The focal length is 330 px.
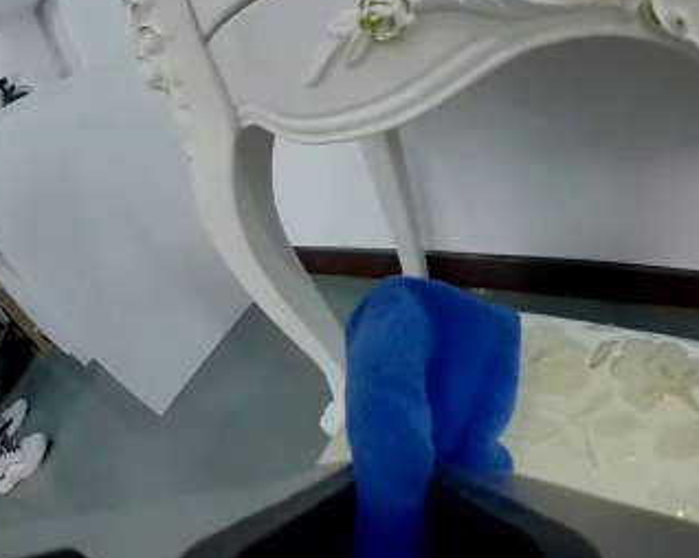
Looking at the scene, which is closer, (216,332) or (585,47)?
(585,47)

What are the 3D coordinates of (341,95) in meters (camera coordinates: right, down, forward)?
(-0.006, -0.103, 0.176)

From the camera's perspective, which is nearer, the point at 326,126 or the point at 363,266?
the point at 326,126

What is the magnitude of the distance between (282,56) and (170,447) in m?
0.840

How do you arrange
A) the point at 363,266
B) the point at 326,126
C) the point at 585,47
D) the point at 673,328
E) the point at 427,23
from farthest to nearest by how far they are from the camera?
1. the point at 363,266
2. the point at 673,328
3. the point at 585,47
4. the point at 326,126
5. the point at 427,23

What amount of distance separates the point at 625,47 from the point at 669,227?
0.337 meters

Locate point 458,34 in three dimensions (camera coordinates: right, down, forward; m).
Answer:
(0.048, -0.119, 0.134)

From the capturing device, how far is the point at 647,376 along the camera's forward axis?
9.9 centimetres

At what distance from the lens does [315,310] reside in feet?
1.318

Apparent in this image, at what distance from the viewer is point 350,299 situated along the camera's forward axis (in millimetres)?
887

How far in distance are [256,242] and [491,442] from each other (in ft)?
0.917

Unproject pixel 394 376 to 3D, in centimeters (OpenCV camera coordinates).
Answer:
(1.3, 3.0, 9.6)

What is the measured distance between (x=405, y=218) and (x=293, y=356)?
41.8cm

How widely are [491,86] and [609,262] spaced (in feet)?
1.391

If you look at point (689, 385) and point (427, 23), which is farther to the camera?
point (427, 23)

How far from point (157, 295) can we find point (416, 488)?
837 mm

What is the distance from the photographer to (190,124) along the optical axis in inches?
10.55

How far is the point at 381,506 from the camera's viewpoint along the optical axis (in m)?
0.083

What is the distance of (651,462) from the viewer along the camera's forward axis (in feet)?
0.247

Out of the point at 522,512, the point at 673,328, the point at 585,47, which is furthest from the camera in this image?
the point at 673,328

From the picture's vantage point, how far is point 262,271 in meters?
0.339

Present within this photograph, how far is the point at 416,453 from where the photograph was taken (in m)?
0.088

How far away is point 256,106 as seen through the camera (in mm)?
222
